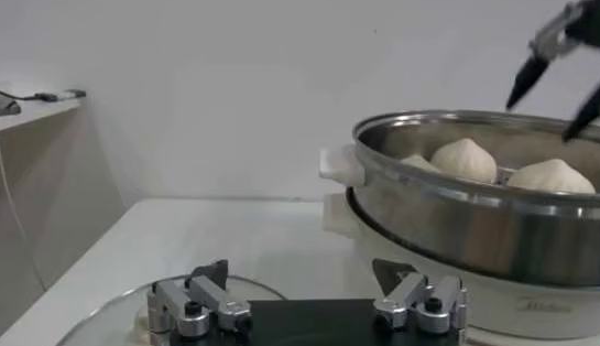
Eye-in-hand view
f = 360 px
[request] Of the spot at pixel <123, 150> and the steamer wall seen at <477, 228>, which has the smaller depth?
[reply] steamer wall seen at <477, 228>
[request] I'd like the distance from the camera to the spot at pixel <116, 320>. Use millimetres.
[reply] 412
[request] Is the spot at pixel <106, 68> further back in the scene than the spot at pixel <488, 138>? (Y/N)
[reply] Y.
[request] Of the spot at pixel <383, 170> and the spot at pixel <568, 225>, which one is farther from the camera?
[reply] spot at pixel <383, 170>
[request] Measure the straight-line distance from the spot at pixel <359, 50> to the steamer wall seen at <477, 228>. Use millimetres.
[reply] 455
[request] For this image, determine the depth of the spot at pixel <359, 50>. Use millimetres.
[reply] 642
[request] What distance separates the spot at pixel <488, 138> from the spot at pixel <568, 225>? Use millimetres.
[reply] 250
